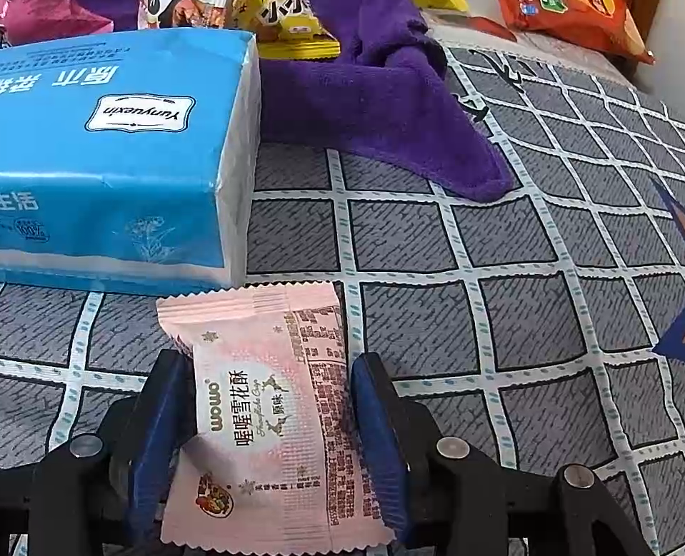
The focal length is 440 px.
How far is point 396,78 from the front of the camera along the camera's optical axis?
161mm

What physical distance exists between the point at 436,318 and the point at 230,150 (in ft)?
0.270

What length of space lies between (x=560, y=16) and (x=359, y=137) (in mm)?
328

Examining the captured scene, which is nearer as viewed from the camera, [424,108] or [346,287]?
[346,287]

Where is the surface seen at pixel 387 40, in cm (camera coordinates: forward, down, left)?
(18.8, -11.2, -2.5)

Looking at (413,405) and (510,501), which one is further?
(413,405)

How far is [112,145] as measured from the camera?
91mm

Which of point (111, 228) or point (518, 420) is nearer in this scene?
point (111, 228)

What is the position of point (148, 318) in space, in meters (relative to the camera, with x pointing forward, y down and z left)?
(0.127, 0.013, 0.060)

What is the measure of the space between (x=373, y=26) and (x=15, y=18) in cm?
21.7

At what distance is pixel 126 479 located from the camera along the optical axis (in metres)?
0.065

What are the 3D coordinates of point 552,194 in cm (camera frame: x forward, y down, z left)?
(18.5, -3.6, -9.8)

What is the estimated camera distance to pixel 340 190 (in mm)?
172

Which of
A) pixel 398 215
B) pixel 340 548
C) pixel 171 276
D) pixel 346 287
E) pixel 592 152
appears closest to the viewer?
pixel 340 548

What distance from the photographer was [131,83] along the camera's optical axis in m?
0.104

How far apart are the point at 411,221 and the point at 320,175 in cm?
4.1

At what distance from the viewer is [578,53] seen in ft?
1.146

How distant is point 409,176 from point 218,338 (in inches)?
4.34

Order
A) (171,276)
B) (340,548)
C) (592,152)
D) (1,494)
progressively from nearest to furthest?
(1,494) < (340,548) < (171,276) < (592,152)

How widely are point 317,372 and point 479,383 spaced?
5.3cm

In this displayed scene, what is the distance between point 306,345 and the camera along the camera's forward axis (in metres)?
0.113

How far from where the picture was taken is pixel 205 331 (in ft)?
0.368

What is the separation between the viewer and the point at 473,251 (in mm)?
159
